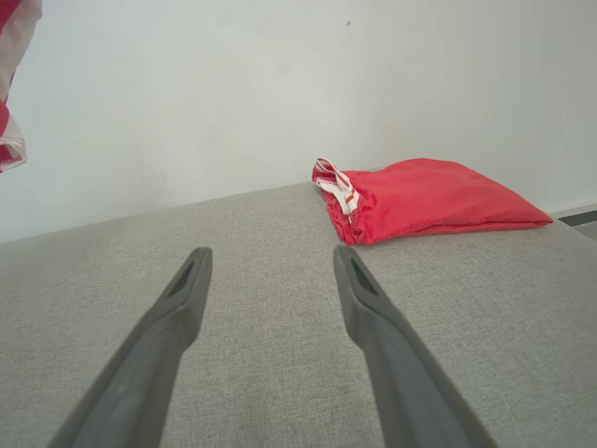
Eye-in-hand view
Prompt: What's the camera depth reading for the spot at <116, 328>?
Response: That's 0.232 m.

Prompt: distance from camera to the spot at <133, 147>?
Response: About 0.542 m from the camera.

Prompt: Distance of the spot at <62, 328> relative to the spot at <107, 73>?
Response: They're about 0.432 m apart.

